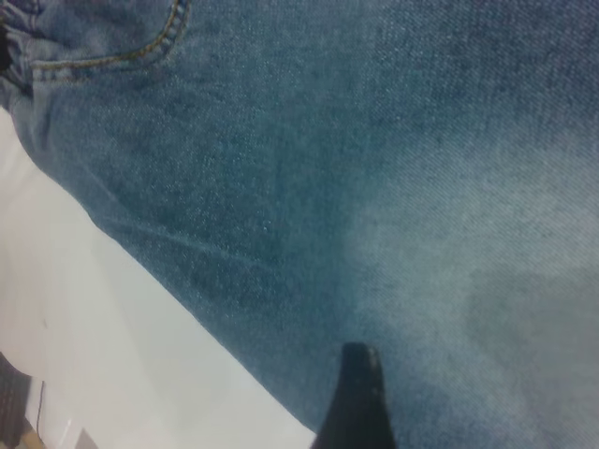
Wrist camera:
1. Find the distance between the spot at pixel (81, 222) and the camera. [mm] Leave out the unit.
342
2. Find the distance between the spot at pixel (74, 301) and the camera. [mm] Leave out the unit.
351
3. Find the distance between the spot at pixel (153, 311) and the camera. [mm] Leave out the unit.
314
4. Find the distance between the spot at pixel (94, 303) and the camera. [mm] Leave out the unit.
338
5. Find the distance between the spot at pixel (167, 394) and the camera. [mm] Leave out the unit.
309
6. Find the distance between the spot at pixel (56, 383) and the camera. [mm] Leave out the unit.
374
